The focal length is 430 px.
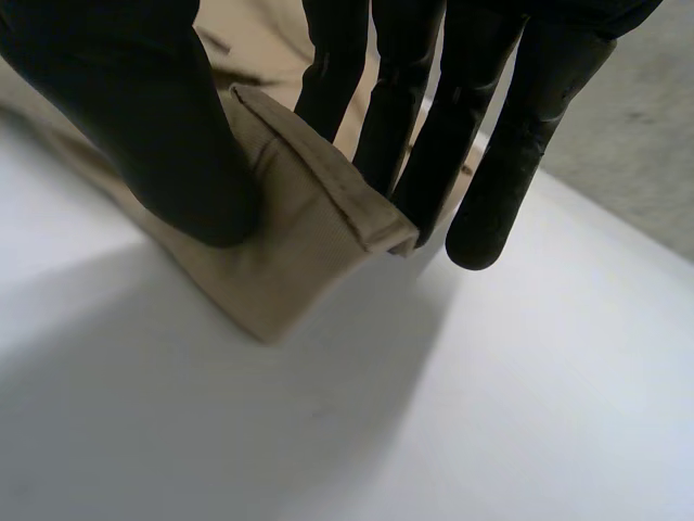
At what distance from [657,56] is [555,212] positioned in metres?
0.211

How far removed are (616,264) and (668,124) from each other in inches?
7.55

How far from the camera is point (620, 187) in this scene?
54.1 cm

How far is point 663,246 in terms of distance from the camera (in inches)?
21.37

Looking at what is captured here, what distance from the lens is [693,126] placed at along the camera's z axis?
19.30 inches

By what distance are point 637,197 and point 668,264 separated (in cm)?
9.1

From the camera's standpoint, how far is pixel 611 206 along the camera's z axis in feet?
1.812

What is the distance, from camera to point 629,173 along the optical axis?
1.745ft

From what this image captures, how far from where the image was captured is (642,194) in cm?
53.4

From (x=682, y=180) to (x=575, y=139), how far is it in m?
0.132

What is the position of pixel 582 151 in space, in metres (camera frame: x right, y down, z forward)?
(0.307, -0.135, 0.543)

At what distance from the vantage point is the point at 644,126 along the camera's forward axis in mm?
508

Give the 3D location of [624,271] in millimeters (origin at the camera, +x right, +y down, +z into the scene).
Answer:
(300, 16, 453)

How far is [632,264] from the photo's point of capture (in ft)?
1.555

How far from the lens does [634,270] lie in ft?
1.519

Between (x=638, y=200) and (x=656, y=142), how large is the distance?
0.072 m

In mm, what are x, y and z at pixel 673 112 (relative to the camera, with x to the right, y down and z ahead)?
(385, -168, 493)

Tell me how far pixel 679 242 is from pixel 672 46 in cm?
23.4
